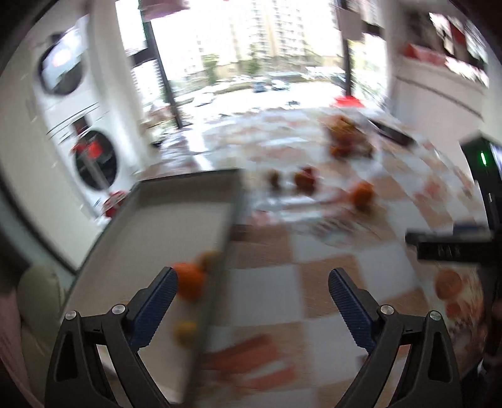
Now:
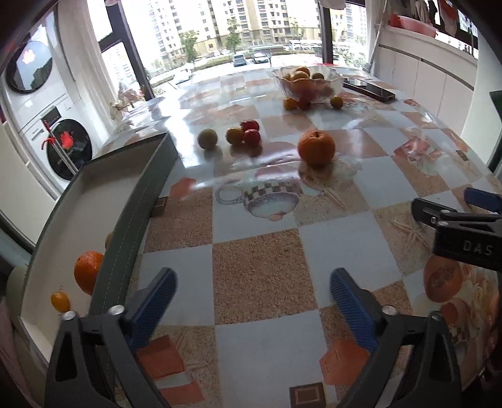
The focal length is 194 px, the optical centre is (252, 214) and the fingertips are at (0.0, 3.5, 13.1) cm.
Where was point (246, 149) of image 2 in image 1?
[305, 190]
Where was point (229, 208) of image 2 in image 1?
[302, 237]
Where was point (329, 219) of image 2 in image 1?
[373, 247]
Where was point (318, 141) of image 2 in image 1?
[365, 189]
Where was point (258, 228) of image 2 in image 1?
[327, 252]
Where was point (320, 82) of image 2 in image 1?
[358, 134]
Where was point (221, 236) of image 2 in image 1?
[300, 257]
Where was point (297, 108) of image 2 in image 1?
[338, 154]
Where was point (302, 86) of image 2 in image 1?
[344, 135]
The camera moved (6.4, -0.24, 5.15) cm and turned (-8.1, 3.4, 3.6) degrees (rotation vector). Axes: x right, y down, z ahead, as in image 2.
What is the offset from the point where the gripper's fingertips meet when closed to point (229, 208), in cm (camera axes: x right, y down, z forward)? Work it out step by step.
Same point in image 1: (302, 237)
Lens distortion: small
Corrected for the turn = (302, 237) rotated by (8.1, -3.4, -3.6) degrees = (290, 207)
Parallax in x = 290 − 229 = 61 px
Pixels from centre = 290 − 252 = 38 px
Depth = (focal length × move right − pixels from centre × move ahead) ÷ parallax = (194 × 6.4 − 38 × 5.15) ÷ 61 = (1241.6 − 195.7) ÷ 61 = 1045.9 ÷ 61 = 17.1 cm
Right of the camera = (x − centre x) × depth ÷ focal length = (229 − 252) × 17.1 ÷ 194 = -2.0 cm
Down from the camera = (y − centre y) × depth ÷ focal length = (208 − 214) × 17.1 ÷ 194 = -0.5 cm
Offset = (right, down, depth) − fingertips = (-2.0, -0.5, 17.1) − (0.0, 3.5, 13.1) = (-2.0, -4.0, 4.0) cm
Between the fingers? no
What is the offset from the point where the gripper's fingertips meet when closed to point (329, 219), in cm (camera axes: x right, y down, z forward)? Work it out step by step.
Same point in image 1: (373, 247)
Lens distortion: too large to triangulate
Depth ≈ 14.1 cm
Right of the camera ≈ 6.0 cm
Down from the camera ≈ 0.4 cm
Offset = (right, down, depth) − fingertips = (6.0, 0.4, 14.1) − (0.0, 3.5, 13.1) = (6.0, -3.1, 1.0) cm
Between the fingers? no
